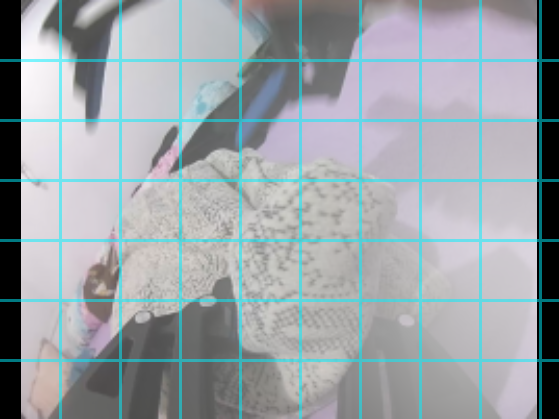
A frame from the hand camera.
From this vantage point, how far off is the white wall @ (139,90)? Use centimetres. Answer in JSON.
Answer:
{"value_cm": 90.0}
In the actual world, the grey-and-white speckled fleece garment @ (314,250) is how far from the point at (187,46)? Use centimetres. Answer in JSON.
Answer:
{"value_cm": 140.0}
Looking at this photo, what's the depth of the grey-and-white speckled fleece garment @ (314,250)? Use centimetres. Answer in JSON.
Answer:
{"value_cm": 5.1}
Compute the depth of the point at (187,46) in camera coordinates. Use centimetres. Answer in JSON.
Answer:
{"value_cm": 90.5}
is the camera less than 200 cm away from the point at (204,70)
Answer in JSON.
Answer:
{"value": true}
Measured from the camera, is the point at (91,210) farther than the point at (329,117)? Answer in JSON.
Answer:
{"value": true}
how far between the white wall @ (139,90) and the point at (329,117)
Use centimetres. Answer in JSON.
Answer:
{"value_cm": 118.9}
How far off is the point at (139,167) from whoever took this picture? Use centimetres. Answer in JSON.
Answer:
{"value_cm": 105.1}
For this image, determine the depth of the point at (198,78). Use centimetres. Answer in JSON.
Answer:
{"value_cm": 101.9}
